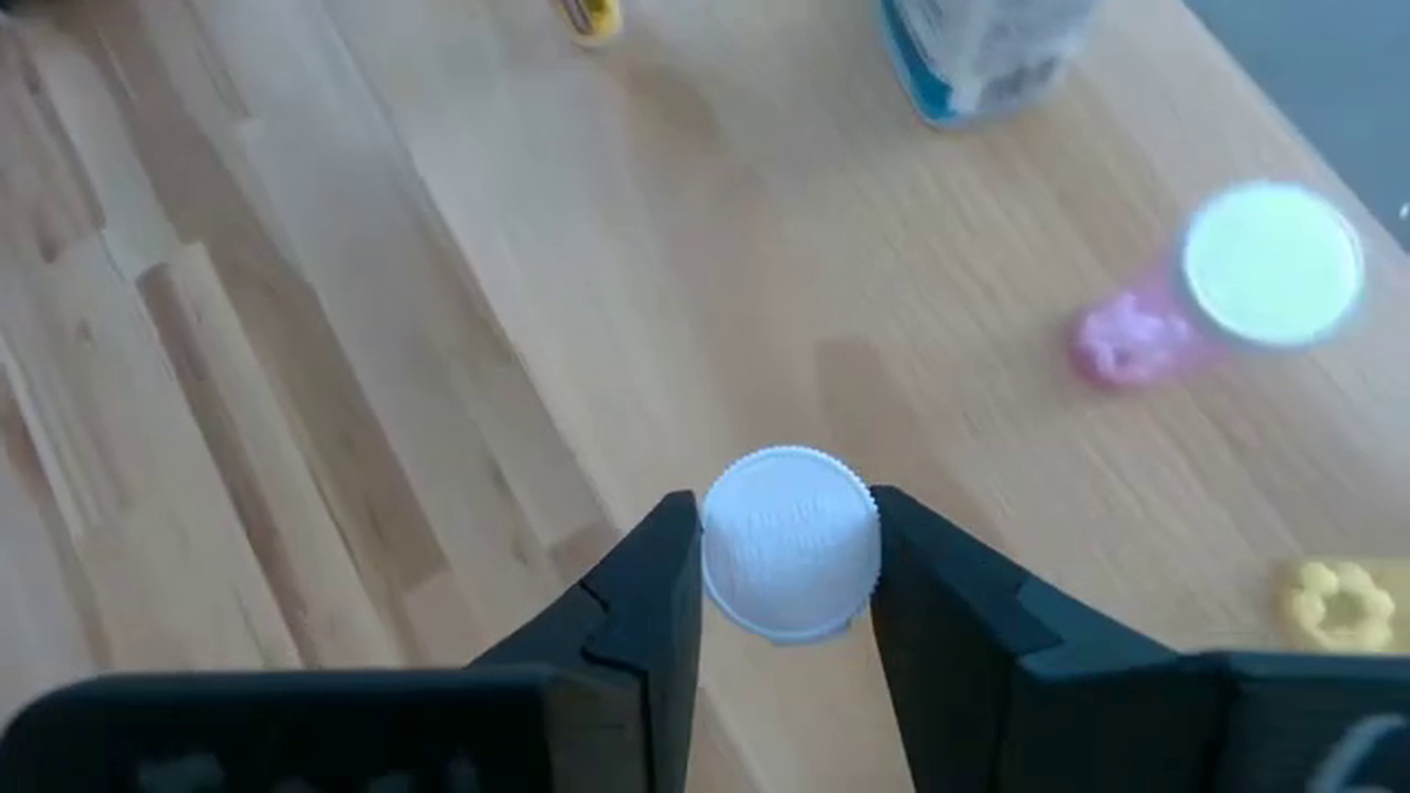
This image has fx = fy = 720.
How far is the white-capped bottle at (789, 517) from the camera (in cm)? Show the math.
Real size ≈ 2.6 cm
Endpoints: (787, 445), (795, 641)
Size in pixels = √((795 − 787)² + (641 − 445)²) = 196 px
Distance = focal length × real size ÷ size in pixels = 720 × 2.6 ÷ 196 = 9.6 cm
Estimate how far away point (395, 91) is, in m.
0.21
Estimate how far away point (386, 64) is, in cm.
21.4
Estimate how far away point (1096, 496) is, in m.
0.17
